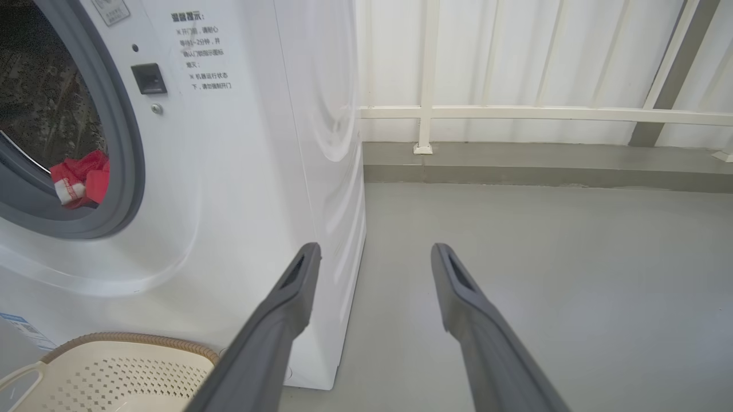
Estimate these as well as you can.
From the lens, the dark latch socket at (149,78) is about 21 centimetres away.
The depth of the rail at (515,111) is 103 centimetres.
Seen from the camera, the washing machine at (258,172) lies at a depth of 23 centimetres.
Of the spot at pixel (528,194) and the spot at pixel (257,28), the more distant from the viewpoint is the spot at pixel (528,194).
